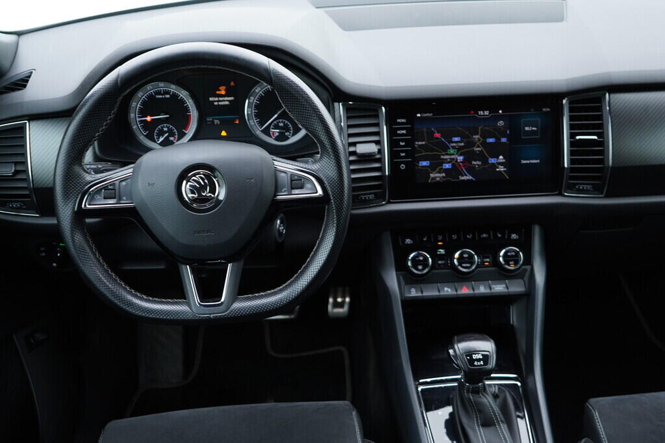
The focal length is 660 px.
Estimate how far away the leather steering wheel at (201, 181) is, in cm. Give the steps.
Edge pixels: (53, 181), (350, 181)
Physical span ≈ 37.9 cm
Span in pixels = 350 − 53 = 297 px
Distance from the camera = focal length × physical span ÷ span in pixels = 660 × 37.9 ÷ 297 = 84.2 cm
